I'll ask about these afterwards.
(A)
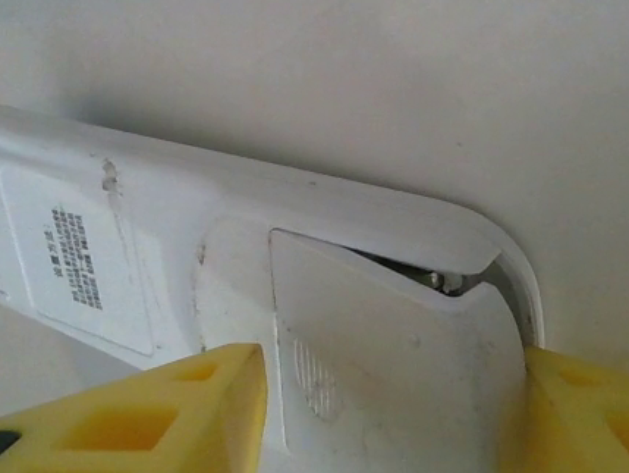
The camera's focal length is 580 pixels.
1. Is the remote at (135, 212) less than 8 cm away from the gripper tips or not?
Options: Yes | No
Yes
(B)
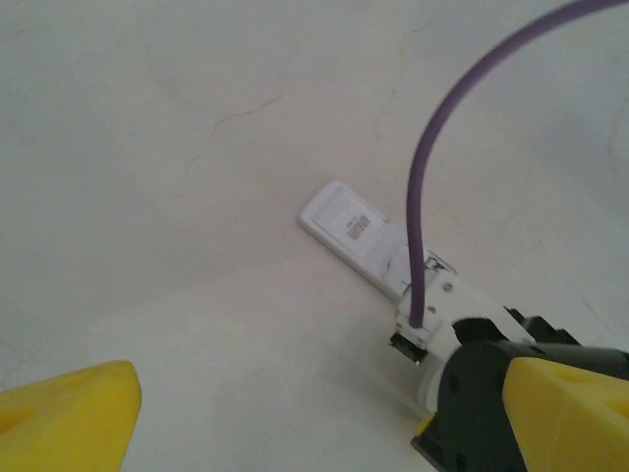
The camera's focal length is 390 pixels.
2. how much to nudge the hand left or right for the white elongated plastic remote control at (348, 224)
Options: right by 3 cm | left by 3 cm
right by 3 cm
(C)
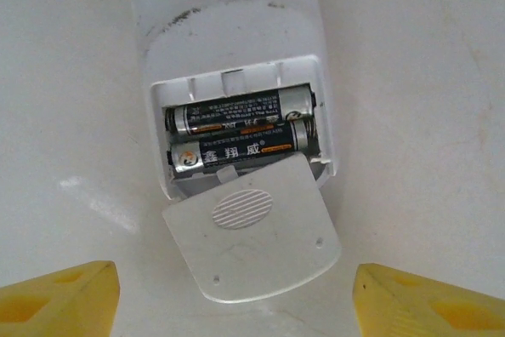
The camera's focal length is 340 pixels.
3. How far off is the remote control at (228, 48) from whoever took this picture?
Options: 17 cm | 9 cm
9 cm
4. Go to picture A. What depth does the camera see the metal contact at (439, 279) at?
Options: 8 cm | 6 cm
8 cm
